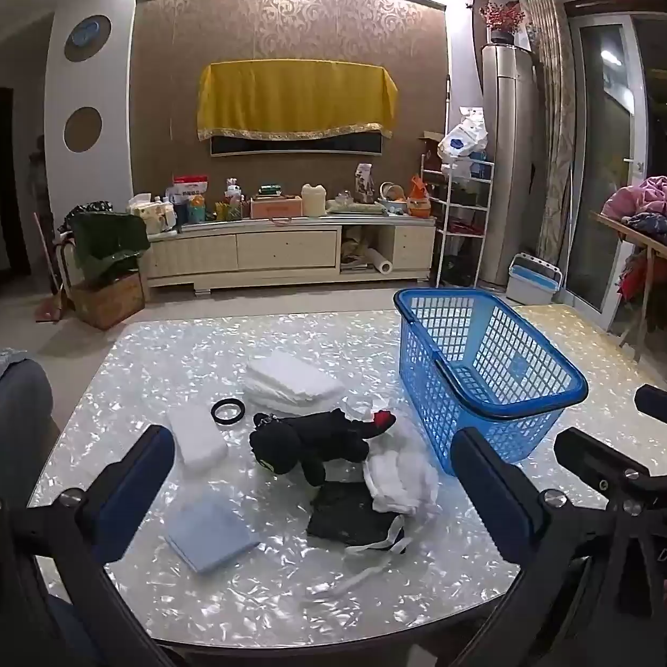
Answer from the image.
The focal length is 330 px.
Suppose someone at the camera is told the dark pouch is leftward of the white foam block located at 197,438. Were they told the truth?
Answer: No
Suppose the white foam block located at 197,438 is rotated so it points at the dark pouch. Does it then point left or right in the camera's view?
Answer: Right
